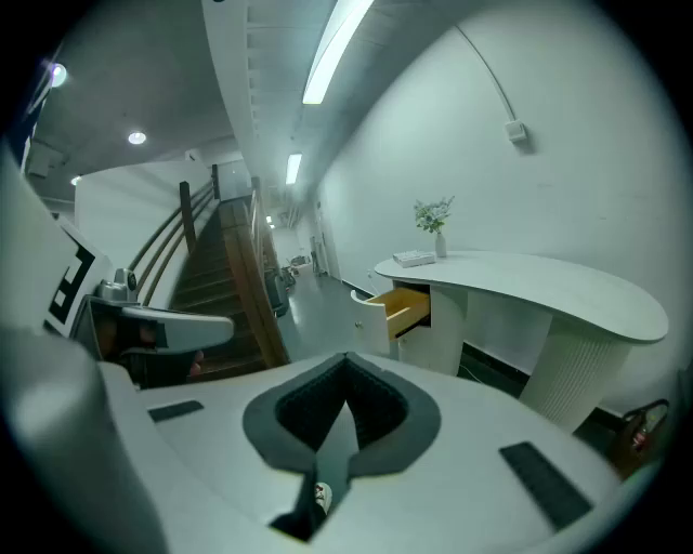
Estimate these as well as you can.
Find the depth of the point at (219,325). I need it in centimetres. 12.7
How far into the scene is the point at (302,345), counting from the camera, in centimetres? 154.8
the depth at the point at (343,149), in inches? 76.0
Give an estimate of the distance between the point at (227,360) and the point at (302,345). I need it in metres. 0.710
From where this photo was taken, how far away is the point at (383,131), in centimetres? 117.5
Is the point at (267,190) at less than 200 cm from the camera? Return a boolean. False
